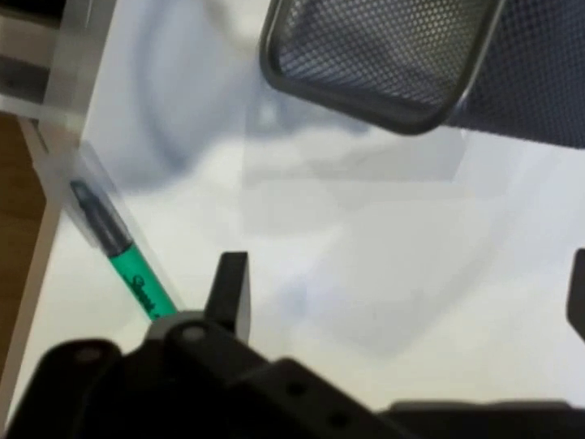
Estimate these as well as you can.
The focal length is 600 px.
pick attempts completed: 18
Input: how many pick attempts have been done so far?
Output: 18 pick attempts
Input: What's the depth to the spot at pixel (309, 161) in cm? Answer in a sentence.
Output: It's about 25.1 cm away.
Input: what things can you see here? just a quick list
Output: green marker, mesh container, white surface, black gripper
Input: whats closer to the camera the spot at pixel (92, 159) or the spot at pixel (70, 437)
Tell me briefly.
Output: Looks like the spot at pixel (70, 437).
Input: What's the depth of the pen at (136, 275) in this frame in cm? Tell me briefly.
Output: Roughly 22.1 cm from the viewpoint.
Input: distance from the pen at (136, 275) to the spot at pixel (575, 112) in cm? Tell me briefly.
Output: ~16.9 cm
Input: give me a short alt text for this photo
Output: robot gripper above a white table
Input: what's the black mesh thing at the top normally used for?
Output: holding small items like stationery
